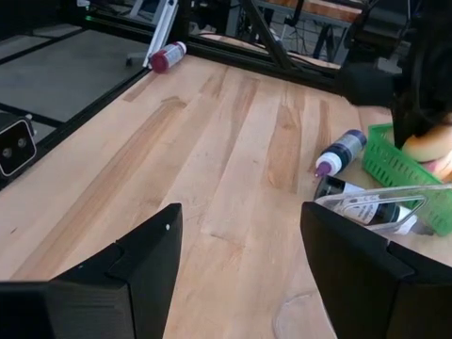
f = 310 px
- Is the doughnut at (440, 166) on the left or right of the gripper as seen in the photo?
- Right
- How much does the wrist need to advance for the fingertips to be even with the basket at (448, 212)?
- 0.176 m
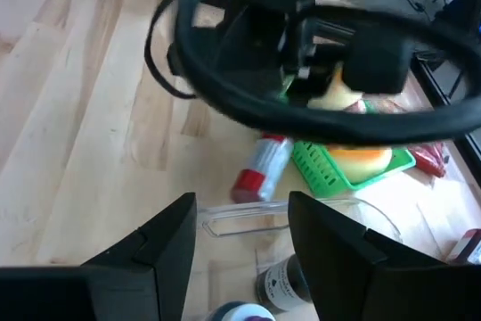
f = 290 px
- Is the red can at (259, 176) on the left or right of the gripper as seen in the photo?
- Right
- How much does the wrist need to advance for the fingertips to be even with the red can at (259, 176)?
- 0.125 m
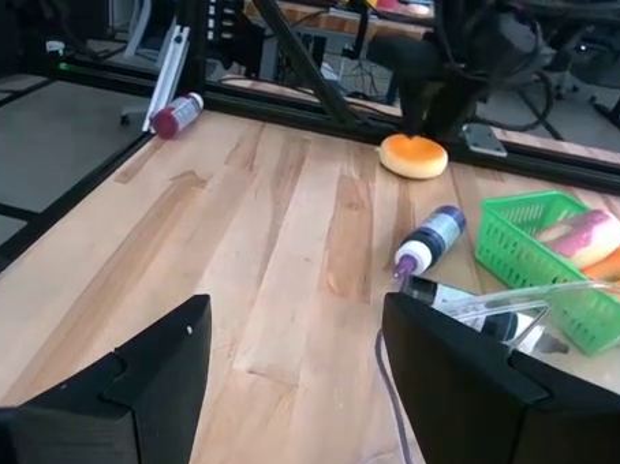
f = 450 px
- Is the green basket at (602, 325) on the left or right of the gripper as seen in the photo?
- Right
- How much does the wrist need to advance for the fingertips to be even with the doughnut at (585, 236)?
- 0.227 m
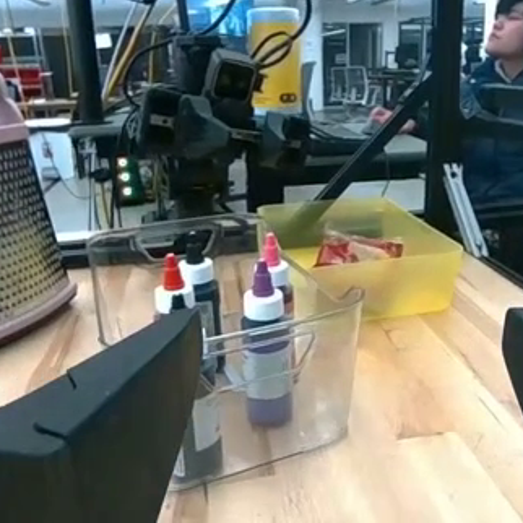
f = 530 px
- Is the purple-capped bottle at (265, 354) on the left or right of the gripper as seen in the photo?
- Left
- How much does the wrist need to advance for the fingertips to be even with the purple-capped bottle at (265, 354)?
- 0.171 m
